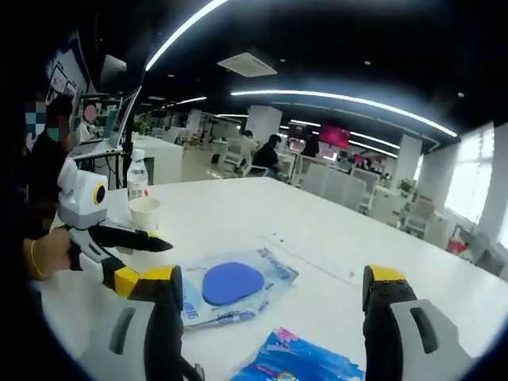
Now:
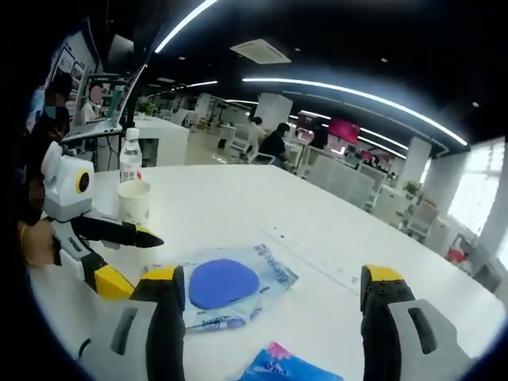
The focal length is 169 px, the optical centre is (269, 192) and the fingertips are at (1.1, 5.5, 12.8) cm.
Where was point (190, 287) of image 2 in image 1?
[203, 287]
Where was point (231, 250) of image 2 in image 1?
[236, 254]
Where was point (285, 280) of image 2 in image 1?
[287, 276]
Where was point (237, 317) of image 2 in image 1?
[247, 311]
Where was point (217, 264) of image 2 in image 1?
[225, 267]
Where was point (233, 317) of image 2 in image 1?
[243, 311]
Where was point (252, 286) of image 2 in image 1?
[259, 284]
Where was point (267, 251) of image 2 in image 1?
[269, 253]
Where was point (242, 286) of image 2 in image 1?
[249, 285]
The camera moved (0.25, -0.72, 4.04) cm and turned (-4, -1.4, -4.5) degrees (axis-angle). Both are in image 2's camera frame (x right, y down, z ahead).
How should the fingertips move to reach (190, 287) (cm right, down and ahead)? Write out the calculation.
Same point in image 1: (203, 287)
Lens distortion: too large to triangulate
Depth: about 18.1 cm
Right of the camera: about -10.6 cm
Down from the camera: about 12.7 cm
Offset = (right, down, depth) - fingertips = (-10.6, 12.7, 18.1) - (1.1, 5.5, 12.8) = (-11.7, 7.2, 5.3) cm
If I closed now, would that point be between the fingertips? no
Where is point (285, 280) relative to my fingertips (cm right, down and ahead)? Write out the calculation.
Same point in image 1: (287, 276)
Lens distortion: small
With the camera's turn undone = (287, 276) rotated by (4, 1.4, 4.5) degrees = (285, 263)
Shift in y = 263 - 280 = -17 px
Pixels from centre = 263 - 192 = 71 px
Depth = (focal length * move down - pixels from centre * move ahead) / shift = (169 * (-0.72) - 71 * 4.04) / (-17) = (-121.68 - 286.84) / (-17) = -408.52 / (-17) = 24.0 cm
Right of the camera: about 2.6 cm
Down from the camera: about 13.7 cm
Offset = (right, down, depth) - fingertips = (2.6, 13.7, 24.0) - (1.1, 5.5, 12.8) = (1.5, 8.2, 11.2) cm
If I closed now, would that point be between the fingertips? no
